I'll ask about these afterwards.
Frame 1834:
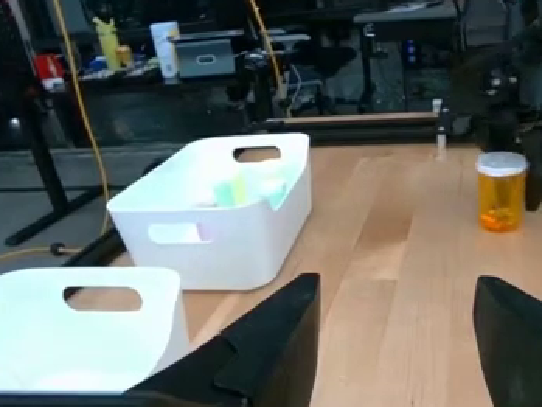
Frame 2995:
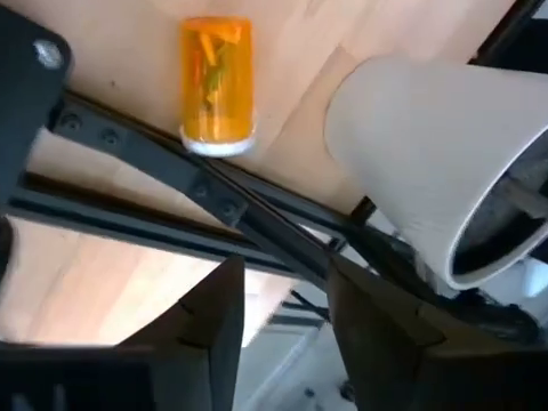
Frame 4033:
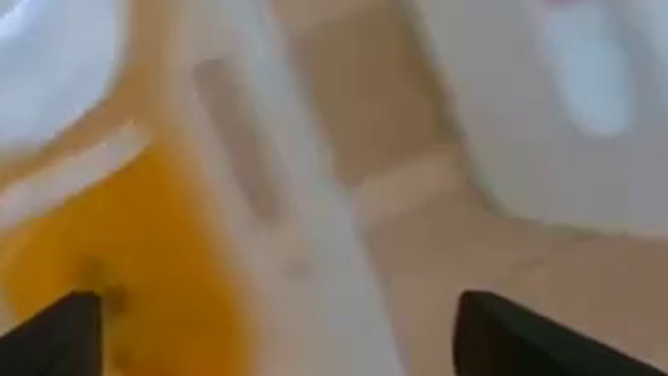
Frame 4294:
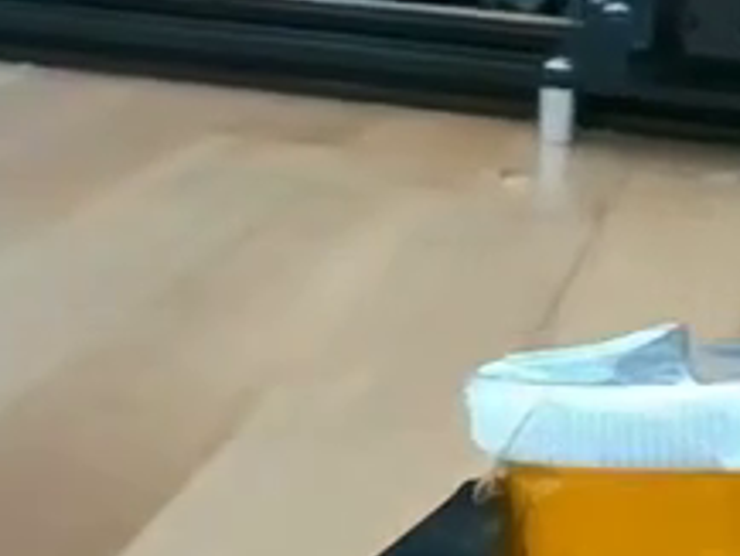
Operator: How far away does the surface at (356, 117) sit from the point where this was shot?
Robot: 1.4 ft
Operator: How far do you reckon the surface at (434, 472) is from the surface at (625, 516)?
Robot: 0.4 ft
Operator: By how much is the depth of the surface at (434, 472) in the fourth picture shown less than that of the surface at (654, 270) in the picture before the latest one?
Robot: 0.3 ft
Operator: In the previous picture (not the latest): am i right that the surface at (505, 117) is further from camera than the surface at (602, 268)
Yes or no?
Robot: no
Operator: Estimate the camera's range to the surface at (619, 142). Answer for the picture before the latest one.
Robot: 0.7 ft
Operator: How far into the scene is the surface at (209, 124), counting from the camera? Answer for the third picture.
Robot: 0.7 ft
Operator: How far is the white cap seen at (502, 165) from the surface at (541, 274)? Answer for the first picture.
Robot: 0.4 ft
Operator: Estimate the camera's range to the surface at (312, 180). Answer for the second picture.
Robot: 1.1 ft
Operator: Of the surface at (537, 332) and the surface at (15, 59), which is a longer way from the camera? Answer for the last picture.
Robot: the surface at (15, 59)
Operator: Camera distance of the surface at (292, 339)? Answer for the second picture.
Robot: 7.4 ft
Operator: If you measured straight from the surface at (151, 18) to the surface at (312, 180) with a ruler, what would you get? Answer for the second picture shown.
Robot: 0.6 ft
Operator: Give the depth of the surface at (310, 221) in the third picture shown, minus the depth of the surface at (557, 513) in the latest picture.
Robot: 0.4 ft
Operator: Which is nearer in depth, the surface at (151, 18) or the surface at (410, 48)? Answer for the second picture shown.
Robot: the surface at (151, 18)
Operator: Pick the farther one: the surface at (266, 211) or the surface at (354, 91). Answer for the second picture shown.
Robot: the surface at (354, 91)
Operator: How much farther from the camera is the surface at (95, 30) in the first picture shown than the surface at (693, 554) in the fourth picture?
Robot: 7.7 ft
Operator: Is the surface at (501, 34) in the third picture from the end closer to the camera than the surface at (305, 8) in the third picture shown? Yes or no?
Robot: no
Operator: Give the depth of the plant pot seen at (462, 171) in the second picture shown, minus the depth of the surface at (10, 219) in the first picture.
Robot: -9.3 ft
